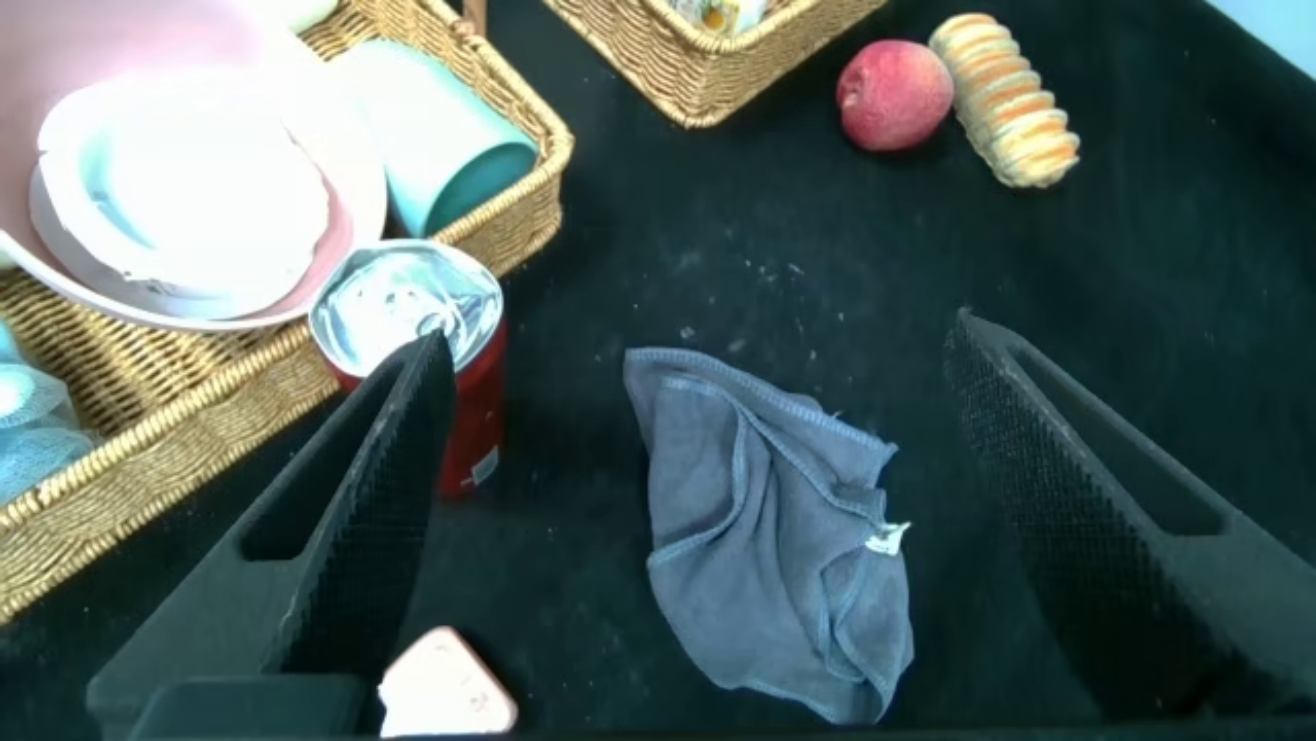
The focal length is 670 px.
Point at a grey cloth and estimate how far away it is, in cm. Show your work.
Position in the image: (778, 587)
Edges: (756, 380), (784, 696)
Size in the image = sqrt((784 - 756)**2 + (696 - 380)**2) = 317 px
Real size ~ 15.2 cm
Distance from the camera = focal length * real size / size in the image = 670 * 15.2 / 317 = 32.1 cm
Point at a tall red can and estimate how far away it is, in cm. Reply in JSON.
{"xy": [408, 289], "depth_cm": 20.9}
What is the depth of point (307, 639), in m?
0.068
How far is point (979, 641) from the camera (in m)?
0.349
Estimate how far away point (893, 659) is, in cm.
30.8
